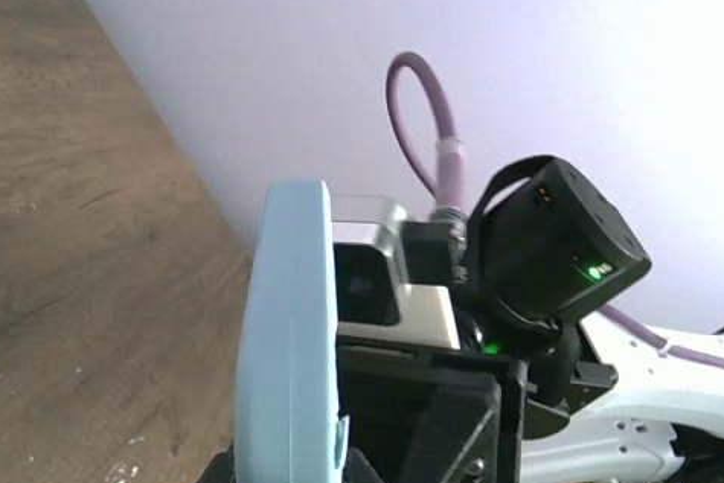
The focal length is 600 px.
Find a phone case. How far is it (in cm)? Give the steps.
Location: (290, 339)
Endpoints: (235, 403), (337, 403)
Size in the image = 337 − 235 = 102 px
Physical size ≈ 1.2 cm
Depth = focal length × physical size / size in the image = 600 × 1.2 / 102 = 7.1 cm
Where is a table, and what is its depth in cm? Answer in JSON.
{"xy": [20, 95], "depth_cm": 51.8}
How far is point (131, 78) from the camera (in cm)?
70.7
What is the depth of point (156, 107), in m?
0.772
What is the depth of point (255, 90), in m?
0.735
